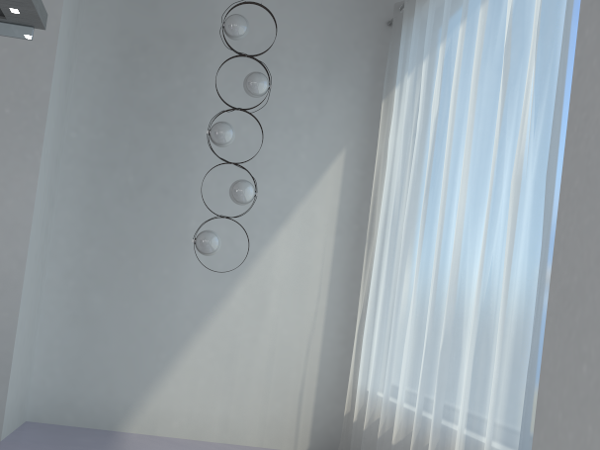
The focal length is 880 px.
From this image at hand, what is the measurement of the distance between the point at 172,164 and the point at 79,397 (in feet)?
5.58

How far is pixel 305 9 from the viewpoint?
20.6ft

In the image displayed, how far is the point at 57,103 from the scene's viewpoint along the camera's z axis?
5426 millimetres

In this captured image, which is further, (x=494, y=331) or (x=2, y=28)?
(x=2, y=28)

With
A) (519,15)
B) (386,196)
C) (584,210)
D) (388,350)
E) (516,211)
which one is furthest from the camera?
(386,196)

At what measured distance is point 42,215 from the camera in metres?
5.39

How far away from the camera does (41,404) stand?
5771 mm

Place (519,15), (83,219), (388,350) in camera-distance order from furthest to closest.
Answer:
1. (83,219)
2. (388,350)
3. (519,15)

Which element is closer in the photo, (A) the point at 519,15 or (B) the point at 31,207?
(A) the point at 519,15

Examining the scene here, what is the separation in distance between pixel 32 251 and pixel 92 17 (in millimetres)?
1825

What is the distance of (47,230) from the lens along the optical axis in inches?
223

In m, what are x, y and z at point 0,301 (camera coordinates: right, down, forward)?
(-1.72, 0.44, 4.96)

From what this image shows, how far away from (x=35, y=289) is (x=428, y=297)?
251 centimetres

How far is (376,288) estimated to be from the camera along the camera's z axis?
18.0 feet

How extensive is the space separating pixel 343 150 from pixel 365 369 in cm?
162

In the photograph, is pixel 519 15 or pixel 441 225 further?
pixel 441 225

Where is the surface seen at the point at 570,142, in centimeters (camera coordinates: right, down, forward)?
(86, -26, 284)

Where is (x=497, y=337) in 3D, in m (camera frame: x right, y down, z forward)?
(0.75, 0.43, 3.33)

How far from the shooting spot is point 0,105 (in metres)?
5.07

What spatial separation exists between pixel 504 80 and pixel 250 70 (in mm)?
2822

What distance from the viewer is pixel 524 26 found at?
3.65 meters

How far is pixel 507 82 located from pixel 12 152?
2.88 m

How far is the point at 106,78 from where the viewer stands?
603 cm
